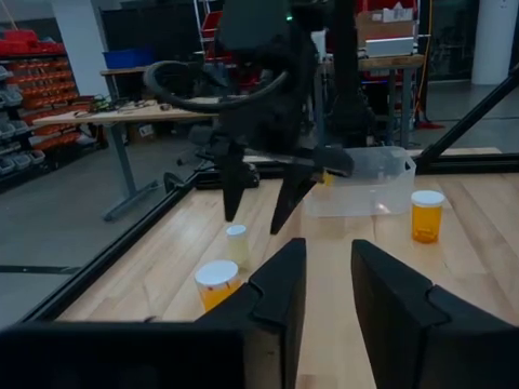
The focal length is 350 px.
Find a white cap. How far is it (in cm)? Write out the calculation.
Position in the image: (426, 199)
Edges: (411, 198), (444, 198)
Apparent size = 444 - 411 = 33 px
True size: about 4.6 cm
Distance = focal length * true size / apparent size = 350 * 4.6 / 33 = 48.8 cm
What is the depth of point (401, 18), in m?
2.393
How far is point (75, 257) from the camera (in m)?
2.166
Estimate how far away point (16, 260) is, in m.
2.175
